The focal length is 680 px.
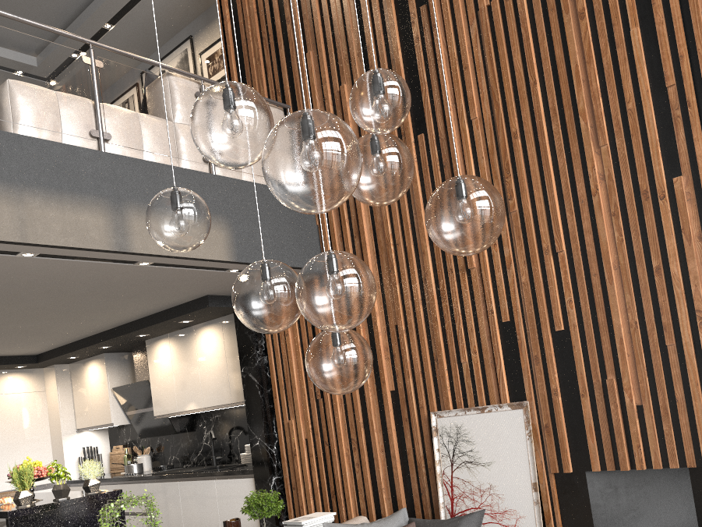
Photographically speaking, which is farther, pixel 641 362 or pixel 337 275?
pixel 641 362

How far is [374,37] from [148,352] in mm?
3869

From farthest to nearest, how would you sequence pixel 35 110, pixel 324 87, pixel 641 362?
pixel 324 87, pixel 35 110, pixel 641 362

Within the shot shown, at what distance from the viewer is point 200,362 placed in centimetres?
644

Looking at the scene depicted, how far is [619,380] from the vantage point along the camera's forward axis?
3.81 metres

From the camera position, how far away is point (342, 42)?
5.38 m

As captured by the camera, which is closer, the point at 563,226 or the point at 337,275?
the point at 337,275

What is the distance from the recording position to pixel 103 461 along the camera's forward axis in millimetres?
8135

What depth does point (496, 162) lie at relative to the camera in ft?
14.5

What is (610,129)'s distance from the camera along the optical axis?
3.99m

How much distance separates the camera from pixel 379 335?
491 centimetres

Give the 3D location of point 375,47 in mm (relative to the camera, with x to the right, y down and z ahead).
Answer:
(176, -1522, 5173)

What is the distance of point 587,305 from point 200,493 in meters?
3.92

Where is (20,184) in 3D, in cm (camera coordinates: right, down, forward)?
(-176, -42, 369)

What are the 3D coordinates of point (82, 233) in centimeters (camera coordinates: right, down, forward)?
(-151, -17, 389)

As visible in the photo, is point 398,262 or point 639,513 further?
point 398,262

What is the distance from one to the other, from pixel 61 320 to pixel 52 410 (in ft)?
8.85

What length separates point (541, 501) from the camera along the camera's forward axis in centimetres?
403

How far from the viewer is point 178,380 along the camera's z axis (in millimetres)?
6664

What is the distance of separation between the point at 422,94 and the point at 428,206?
9.64 ft

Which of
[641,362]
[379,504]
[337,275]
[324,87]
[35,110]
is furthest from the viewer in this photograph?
[324,87]

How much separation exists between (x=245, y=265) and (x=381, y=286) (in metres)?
0.98

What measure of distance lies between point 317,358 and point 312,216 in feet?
10.5
